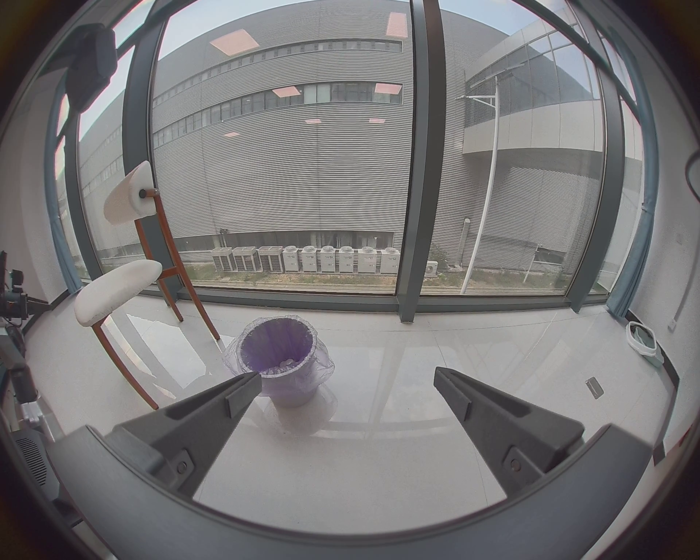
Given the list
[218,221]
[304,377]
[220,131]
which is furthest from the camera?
[218,221]

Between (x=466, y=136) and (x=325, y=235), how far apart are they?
2.575 feet

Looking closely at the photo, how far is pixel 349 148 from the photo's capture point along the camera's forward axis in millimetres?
685

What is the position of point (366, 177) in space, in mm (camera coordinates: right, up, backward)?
(73, 438, -745)

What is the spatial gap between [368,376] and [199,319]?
3.054 ft

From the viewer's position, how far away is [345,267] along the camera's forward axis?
957 mm

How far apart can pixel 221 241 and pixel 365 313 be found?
2.851 feet

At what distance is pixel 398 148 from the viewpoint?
675 millimetres

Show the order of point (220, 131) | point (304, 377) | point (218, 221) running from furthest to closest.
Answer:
point (218, 221), point (220, 131), point (304, 377)

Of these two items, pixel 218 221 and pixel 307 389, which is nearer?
pixel 307 389

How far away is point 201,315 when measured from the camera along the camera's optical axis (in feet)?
2.207

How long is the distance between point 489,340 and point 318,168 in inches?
43.15

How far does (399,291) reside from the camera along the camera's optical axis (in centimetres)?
94.0

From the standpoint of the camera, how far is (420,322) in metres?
0.878

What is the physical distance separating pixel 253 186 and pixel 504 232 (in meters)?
1.269

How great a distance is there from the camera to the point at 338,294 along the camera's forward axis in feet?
3.308

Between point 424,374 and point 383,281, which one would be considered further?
point 383,281

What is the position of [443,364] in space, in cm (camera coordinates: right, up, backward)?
(37.9, -33.2, -67.4)

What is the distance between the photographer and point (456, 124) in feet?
1.912

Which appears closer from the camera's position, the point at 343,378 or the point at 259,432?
the point at 259,432

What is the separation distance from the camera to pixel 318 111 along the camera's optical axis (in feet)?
1.988

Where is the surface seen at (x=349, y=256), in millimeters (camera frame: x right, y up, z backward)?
(0, 118, -931)

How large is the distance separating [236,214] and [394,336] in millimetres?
954
